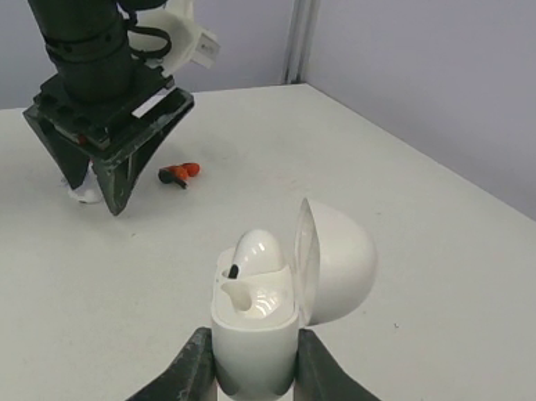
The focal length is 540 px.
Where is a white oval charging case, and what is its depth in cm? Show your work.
Pixel: (268, 295)
Endpoints: (216, 367), (344, 216)
Apparent span = sqrt((344 - 216)^2 + (367 - 216)^2) = 198 px
Physical span: about 4.7 cm
Depth = focal length * physical span / apparent span = 540 * 4.7 / 198 = 12.8 cm
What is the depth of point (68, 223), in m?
0.470
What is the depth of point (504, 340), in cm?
44.0
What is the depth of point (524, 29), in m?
0.600
